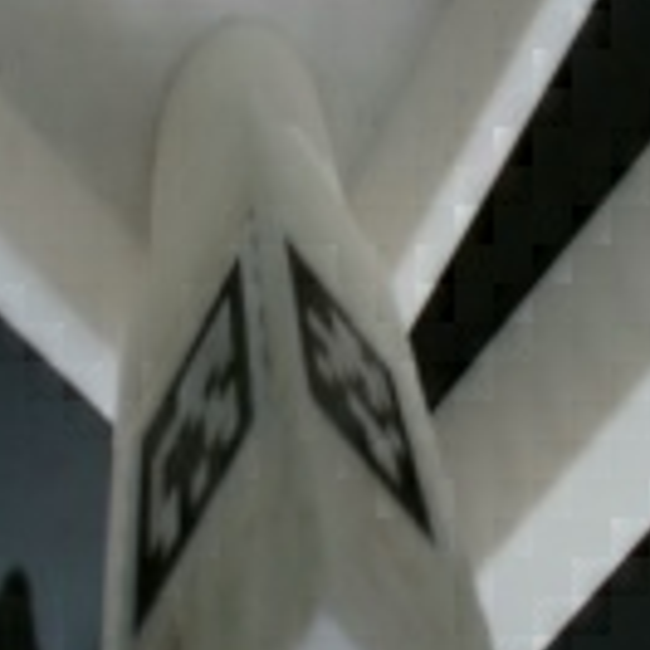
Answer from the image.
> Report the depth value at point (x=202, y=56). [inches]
I'd estimate 5.5in.
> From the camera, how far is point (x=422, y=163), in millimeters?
Looks like 138mm.
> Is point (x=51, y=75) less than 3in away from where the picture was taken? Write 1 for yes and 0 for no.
0
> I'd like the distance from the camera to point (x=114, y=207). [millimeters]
Depth: 147mm.
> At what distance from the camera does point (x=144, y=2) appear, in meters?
The camera is 0.137m from point (x=144, y=2).
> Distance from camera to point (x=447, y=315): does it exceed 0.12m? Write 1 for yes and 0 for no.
1
